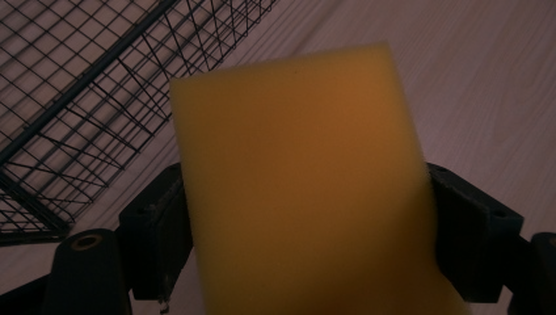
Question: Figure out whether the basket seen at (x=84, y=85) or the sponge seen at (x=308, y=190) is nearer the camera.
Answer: the sponge

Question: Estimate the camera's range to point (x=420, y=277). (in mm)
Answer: 77 mm

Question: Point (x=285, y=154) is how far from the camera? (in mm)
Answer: 78 mm

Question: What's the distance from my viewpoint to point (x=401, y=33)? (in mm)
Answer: 209 mm

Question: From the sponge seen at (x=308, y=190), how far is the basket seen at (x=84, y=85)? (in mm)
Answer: 87 mm

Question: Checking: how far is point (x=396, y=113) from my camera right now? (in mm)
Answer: 83 mm

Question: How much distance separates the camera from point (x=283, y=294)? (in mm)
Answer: 73 mm

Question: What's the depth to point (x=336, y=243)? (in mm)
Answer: 75 mm

